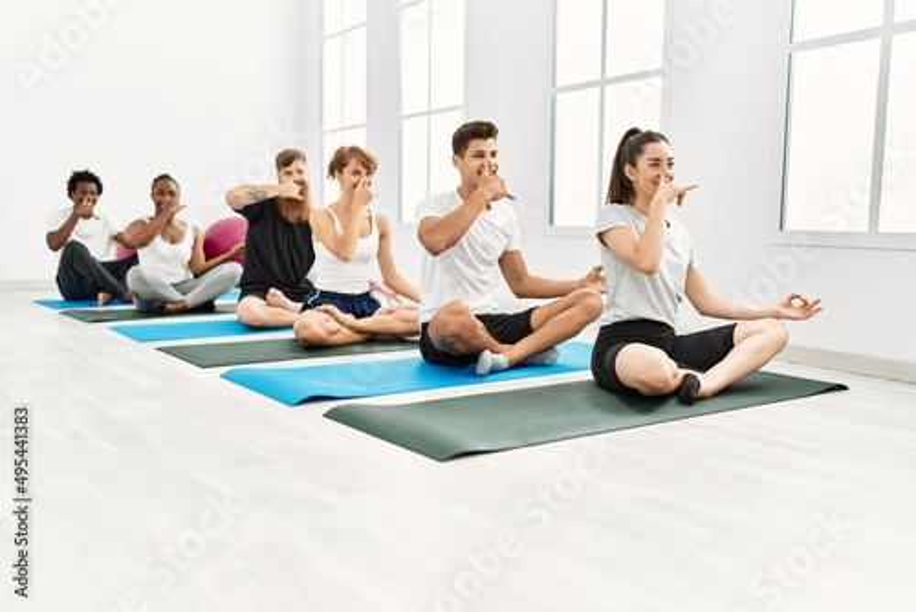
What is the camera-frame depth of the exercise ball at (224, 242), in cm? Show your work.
Opposite edges: (241, 216), (241, 264)
True size parallel to the image plane ≈ 32.7 cm
Size in pixels = 264 − 216 = 48 px
Focal length ≈ 870 px
Distance from the camera = focal length × true size ÷ size in pixels = 870 × 32.7 ÷ 48 = 592.7 cm
